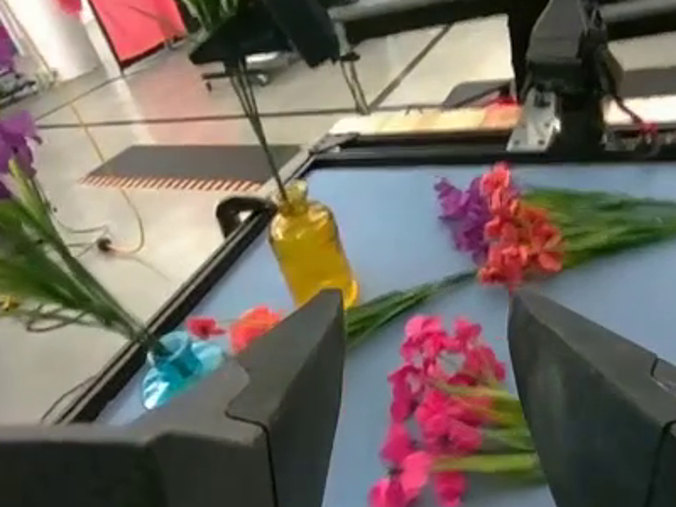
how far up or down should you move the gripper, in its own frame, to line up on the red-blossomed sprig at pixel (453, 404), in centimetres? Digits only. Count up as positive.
-18.8
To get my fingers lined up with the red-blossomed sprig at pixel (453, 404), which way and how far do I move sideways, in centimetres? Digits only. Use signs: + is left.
-4.0
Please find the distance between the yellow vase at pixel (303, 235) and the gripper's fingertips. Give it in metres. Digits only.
0.381
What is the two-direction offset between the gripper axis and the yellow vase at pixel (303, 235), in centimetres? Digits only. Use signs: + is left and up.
[7.7, -12.5]
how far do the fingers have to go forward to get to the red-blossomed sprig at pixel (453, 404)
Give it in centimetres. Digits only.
20.4
